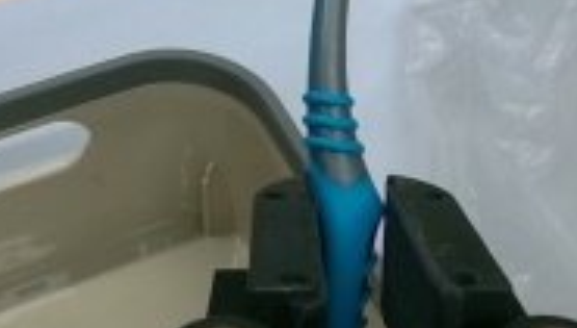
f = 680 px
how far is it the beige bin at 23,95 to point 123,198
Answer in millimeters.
61 millimeters
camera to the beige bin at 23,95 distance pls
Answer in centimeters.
21.1 centimeters
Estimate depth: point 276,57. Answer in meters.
0.350 meters
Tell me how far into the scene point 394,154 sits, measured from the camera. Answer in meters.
0.314 meters
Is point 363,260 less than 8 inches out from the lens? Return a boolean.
true
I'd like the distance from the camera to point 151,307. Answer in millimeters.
259 millimeters
